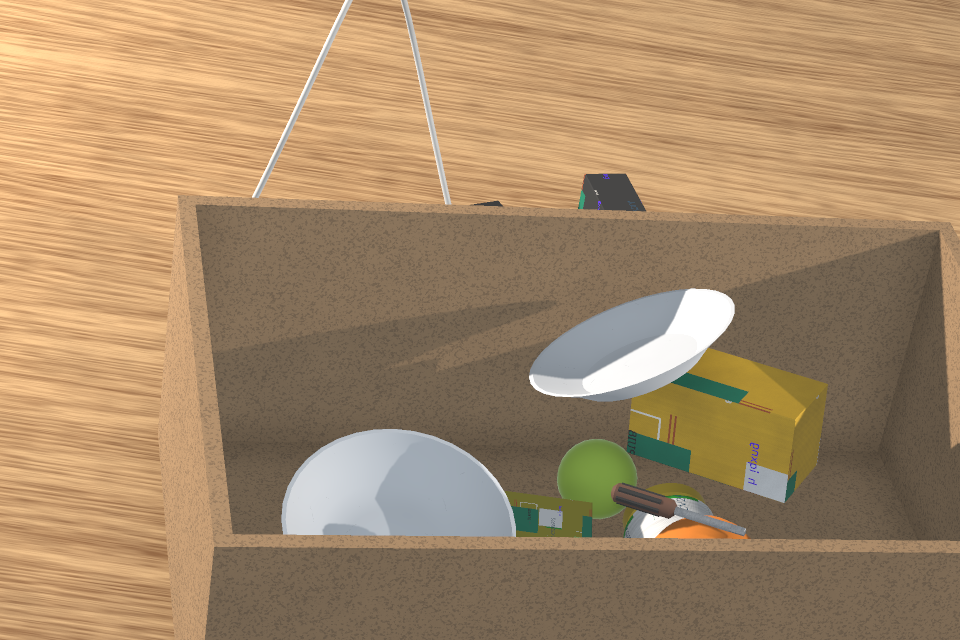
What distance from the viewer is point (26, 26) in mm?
2529

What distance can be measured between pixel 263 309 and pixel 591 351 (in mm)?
249

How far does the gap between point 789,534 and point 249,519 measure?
1.383 feet

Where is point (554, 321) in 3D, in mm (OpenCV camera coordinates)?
(58, 1, 2007)

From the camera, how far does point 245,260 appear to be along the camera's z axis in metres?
1.932

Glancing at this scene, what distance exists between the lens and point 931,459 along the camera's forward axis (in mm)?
2017

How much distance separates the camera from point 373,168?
2.399 meters

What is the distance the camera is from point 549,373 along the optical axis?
1930 mm

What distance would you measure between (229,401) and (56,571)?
0.207 m

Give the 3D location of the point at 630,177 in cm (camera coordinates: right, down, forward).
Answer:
(14.2, -13.4, 244.9)

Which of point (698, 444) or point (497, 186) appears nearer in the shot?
point (698, 444)

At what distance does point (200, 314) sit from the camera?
1.783 meters

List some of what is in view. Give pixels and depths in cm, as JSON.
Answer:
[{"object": "screwdriver", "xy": [664, 507], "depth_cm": 178.4}]

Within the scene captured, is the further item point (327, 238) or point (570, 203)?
point (570, 203)

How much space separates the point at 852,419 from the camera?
2109 millimetres

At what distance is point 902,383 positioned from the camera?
2.082 meters

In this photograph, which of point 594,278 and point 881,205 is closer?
point 594,278

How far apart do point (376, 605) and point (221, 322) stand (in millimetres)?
398
